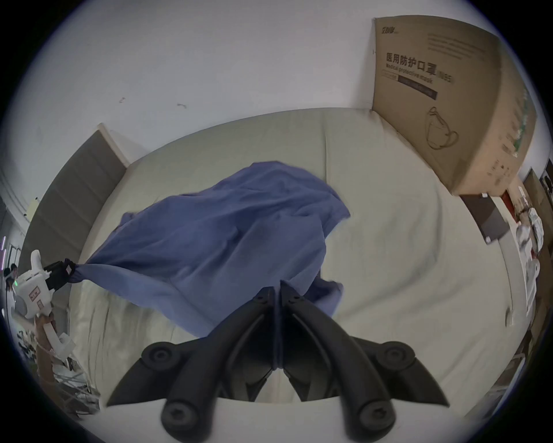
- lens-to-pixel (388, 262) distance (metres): 0.221
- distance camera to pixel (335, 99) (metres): 0.592
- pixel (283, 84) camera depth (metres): 0.548
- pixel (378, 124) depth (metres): 0.482
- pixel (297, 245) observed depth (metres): 0.244
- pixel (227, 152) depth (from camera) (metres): 0.481
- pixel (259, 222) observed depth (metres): 0.282
